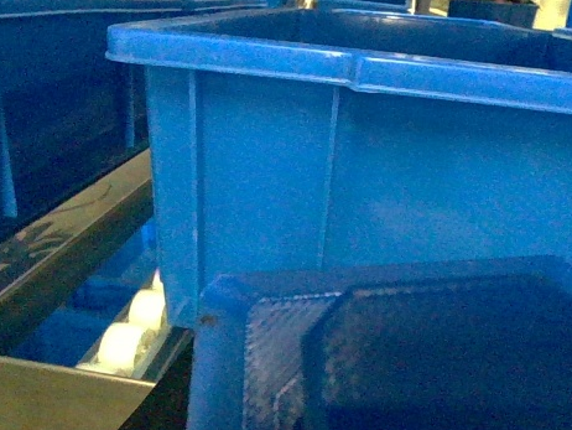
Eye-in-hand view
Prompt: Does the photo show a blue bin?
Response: Yes

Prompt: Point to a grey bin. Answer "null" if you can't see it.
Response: null

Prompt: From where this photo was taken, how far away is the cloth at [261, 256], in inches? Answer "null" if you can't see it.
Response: null

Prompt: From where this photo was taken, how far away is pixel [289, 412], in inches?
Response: 3.0

